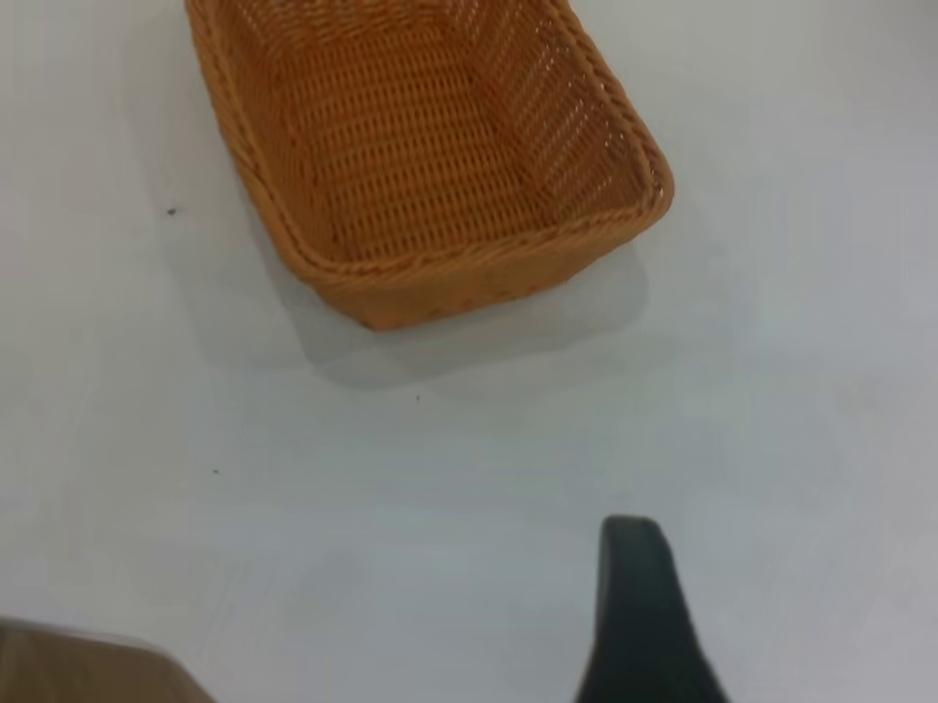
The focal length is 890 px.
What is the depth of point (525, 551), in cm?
42.8
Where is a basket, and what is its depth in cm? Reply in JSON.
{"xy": [444, 157], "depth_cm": 54.7}
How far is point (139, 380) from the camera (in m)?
0.463
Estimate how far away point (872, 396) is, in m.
0.483
